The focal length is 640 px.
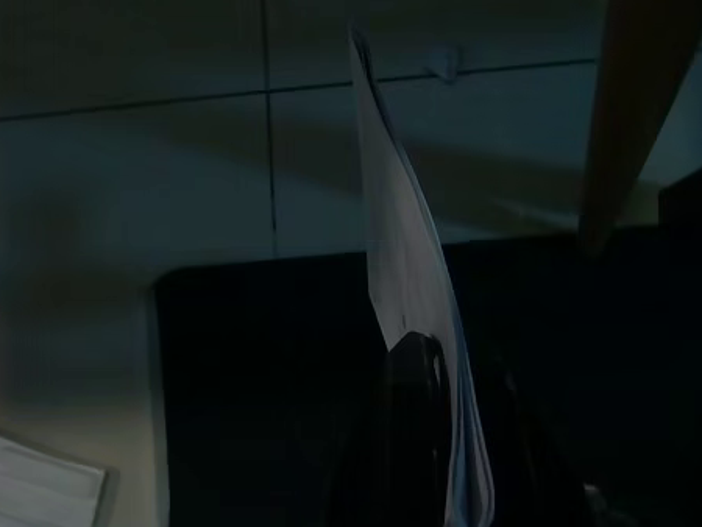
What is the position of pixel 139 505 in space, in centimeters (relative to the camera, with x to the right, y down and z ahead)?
(-21.6, 24.9, 65.7)

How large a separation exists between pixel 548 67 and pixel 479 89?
7.8 centimetres

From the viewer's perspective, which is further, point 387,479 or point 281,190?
point 281,190

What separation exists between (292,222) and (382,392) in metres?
0.61

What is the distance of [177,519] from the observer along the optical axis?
643mm

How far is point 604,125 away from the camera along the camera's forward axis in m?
0.40

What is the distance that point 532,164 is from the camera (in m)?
0.66

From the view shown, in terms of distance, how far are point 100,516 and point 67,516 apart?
3.4cm

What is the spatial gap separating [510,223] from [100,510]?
1.694 ft

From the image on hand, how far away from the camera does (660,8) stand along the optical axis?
27.8 centimetres

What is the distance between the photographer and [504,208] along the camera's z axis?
66.0 cm

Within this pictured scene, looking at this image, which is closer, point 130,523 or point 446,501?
point 446,501

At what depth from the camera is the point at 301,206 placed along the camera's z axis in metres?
0.69

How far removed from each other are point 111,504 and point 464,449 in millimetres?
680

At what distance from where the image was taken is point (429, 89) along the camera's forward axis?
2.265 feet

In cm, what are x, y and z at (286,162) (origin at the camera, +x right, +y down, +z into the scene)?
(-7.0, -11.0, 69.7)

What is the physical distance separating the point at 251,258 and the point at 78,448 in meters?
0.27

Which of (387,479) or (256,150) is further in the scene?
(256,150)

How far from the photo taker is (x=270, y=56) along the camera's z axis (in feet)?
2.39

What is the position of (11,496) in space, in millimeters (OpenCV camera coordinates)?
(-352, 242, 670)

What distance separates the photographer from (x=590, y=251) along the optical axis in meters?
0.64
